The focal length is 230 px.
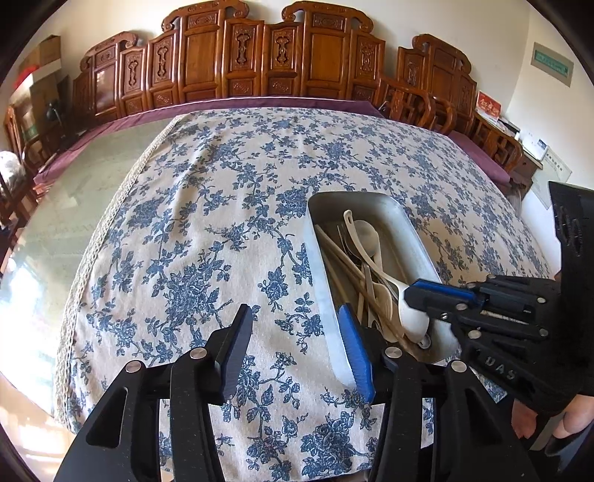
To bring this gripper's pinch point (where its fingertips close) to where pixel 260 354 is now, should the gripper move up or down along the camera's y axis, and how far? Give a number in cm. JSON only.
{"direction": "down", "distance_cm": 6.1}

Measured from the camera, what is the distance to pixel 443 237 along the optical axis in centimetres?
31.8

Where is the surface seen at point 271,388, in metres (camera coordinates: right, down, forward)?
(-0.023, 0.123, 0.179)

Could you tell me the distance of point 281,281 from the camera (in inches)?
9.72

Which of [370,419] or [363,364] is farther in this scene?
[370,419]

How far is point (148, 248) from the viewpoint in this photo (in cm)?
25.6

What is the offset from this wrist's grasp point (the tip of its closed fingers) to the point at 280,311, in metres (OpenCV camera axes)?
(-0.016, 0.026, 0.097)

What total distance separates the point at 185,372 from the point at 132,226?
30.7 cm

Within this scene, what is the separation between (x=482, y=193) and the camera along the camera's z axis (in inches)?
17.31

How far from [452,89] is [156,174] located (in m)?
1.778

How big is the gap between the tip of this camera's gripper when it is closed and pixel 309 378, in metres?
0.099

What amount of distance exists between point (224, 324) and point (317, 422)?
0.130m

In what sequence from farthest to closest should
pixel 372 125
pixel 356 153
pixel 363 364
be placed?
pixel 372 125
pixel 356 153
pixel 363 364

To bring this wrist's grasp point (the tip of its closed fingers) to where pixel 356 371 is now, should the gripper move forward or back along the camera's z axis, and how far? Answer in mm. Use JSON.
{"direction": "back", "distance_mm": 54}

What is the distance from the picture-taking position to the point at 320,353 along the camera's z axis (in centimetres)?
20.3

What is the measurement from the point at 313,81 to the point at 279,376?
136.6 cm

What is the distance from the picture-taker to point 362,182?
0.378 m

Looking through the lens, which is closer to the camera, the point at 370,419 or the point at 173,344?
the point at 370,419

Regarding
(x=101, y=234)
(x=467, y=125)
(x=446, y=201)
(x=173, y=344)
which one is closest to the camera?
(x=173, y=344)

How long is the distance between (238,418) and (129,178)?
1.474ft

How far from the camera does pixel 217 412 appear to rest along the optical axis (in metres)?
0.159

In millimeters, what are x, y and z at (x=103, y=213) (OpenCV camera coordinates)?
(-339, -68, 290)

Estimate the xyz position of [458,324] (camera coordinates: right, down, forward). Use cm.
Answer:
(10.0, 4.5, 11.0)

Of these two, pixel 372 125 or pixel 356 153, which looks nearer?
pixel 356 153

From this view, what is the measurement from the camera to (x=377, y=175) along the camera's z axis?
399mm

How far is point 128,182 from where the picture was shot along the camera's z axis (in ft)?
1.112
